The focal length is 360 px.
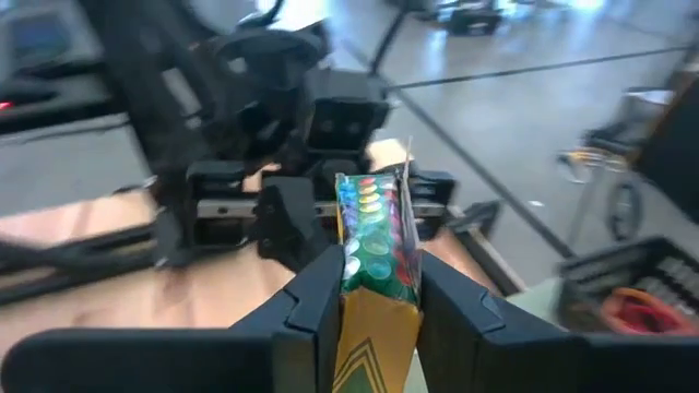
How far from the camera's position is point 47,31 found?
0.856 metres

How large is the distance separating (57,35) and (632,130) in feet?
9.902

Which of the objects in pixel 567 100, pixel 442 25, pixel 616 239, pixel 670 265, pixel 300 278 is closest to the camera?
pixel 300 278

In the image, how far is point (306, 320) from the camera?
0.062 meters

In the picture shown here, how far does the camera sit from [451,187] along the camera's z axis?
0.853ft

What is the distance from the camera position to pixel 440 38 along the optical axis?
397.1 centimetres

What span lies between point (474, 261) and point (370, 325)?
46.9cm

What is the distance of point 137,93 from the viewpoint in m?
0.370

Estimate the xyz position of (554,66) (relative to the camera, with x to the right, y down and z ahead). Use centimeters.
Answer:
(205.7, -133.9, 348.0)

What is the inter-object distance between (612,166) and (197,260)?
8.420 ft

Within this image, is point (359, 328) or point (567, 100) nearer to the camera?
point (359, 328)

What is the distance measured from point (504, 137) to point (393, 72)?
125.3cm

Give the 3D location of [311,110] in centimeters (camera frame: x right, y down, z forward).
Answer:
(-2.1, -5.4, 21.3)

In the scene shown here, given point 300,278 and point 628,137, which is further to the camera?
point 628,137

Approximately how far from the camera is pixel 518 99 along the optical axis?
9.492 ft

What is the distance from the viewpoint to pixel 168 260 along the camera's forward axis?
481 mm

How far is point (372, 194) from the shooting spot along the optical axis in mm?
116
